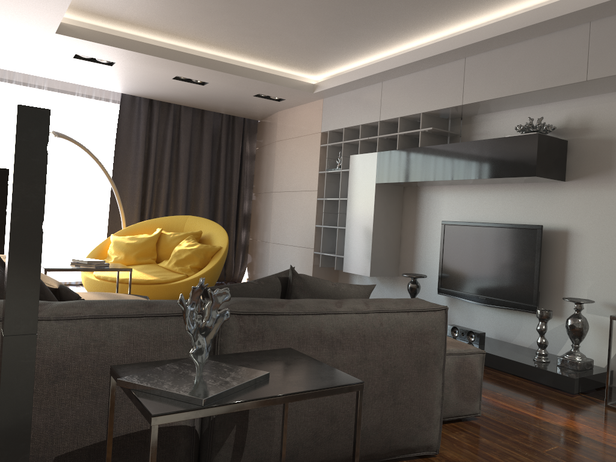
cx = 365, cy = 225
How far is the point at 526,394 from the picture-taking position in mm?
3394

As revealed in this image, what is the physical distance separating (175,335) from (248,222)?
6.48 meters

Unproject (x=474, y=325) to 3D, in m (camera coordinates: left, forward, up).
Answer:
(-0.97, 4.78, -0.90)

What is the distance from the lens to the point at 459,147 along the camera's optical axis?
451 cm

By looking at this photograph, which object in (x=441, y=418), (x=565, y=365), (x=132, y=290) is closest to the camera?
(x=441, y=418)

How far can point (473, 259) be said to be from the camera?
4.65 m

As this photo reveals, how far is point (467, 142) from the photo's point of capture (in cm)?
444

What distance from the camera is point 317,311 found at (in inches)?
83.5

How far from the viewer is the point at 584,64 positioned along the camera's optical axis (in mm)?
3613

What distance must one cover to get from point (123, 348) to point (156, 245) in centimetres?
422

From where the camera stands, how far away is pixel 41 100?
6533 millimetres

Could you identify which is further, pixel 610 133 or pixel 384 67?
pixel 384 67

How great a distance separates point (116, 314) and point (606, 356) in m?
3.31

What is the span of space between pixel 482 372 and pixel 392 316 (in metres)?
0.90

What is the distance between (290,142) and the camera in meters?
6.92

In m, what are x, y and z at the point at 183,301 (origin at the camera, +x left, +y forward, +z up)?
(0.48, 1.38, -0.20)

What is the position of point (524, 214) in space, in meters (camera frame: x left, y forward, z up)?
(-1.32, 4.40, 0.09)

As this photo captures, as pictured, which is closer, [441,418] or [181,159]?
[441,418]

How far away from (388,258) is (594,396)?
257 centimetres

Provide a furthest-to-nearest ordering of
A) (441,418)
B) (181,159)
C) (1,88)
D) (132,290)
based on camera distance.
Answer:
(181,159), (1,88), (132,290), (441,418)

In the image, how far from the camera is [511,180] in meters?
4.29

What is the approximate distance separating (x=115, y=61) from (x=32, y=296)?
15.2 feet

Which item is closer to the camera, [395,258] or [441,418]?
[441,418]
